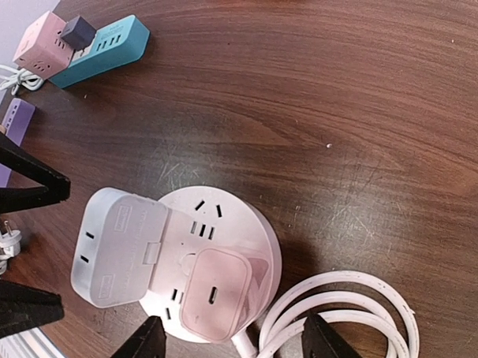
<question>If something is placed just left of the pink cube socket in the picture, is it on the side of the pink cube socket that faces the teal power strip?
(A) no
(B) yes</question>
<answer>A</answer>
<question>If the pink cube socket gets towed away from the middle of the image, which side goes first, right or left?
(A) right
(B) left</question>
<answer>B</answer>
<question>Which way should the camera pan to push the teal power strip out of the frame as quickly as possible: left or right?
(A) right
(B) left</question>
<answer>A</answer>
